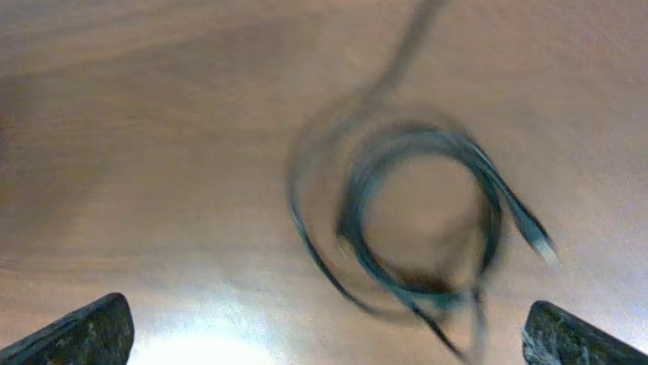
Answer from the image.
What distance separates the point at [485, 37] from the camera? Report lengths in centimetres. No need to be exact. Approx. 32 cm.
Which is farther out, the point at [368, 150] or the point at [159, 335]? The point at [159, 335].
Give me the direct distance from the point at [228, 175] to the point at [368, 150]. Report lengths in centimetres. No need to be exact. Approx. 15 cm.
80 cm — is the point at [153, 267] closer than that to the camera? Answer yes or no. Yes.
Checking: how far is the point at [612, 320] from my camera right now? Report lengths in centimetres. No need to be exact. Approx. 29 cm.
